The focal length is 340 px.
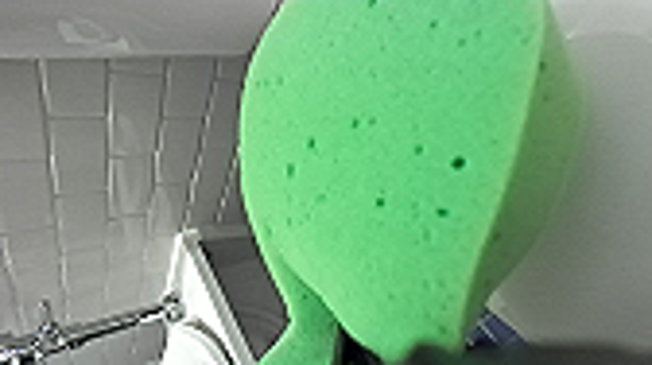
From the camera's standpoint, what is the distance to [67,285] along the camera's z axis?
734 mm

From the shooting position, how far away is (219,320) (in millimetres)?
692

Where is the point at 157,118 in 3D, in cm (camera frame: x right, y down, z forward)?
(-27.9, -11.8, 59.2)

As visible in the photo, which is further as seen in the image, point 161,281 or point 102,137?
point 161,281

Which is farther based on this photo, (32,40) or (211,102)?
(211,102)

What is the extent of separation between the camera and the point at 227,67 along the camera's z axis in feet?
1.972

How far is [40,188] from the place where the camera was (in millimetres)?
561

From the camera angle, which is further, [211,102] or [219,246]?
[219,246]

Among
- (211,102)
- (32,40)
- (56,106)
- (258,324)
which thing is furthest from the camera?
(258,324)

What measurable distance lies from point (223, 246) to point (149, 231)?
0.642ft

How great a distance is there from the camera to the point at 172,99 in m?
0.584

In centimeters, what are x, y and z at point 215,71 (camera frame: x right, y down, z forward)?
(-17.8, -20.0, 59.5)

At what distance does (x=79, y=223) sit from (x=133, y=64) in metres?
0.340

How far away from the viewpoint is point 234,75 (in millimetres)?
620

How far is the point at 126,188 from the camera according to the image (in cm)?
65.3

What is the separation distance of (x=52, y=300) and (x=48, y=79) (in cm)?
52.9

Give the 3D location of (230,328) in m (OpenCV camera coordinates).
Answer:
(-0.173, 0.288, 0.683)

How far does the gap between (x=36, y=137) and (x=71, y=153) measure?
0.053 metres

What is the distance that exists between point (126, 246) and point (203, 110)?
1.210ft

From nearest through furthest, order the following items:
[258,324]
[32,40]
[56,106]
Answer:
[32,40]
[56,106]
[258,324]

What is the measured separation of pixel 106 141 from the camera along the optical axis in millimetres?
570

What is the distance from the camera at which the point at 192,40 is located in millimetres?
368

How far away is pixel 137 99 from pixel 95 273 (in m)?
0.446
